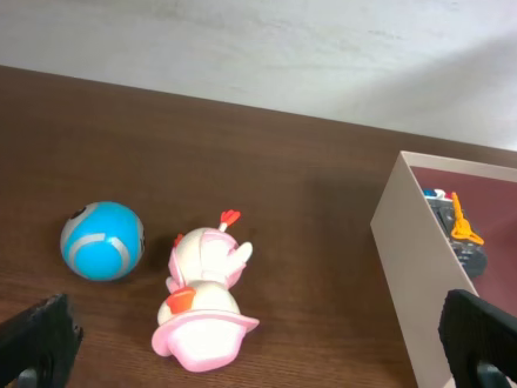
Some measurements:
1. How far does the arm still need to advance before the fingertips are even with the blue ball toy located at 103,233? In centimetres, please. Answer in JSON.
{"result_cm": 15.0}
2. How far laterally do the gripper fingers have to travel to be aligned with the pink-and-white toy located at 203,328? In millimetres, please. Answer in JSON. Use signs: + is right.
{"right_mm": -35}
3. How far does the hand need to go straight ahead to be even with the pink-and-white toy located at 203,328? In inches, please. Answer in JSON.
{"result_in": 3.7}
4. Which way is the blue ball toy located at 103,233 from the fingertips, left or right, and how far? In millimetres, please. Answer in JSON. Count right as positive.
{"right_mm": -111}
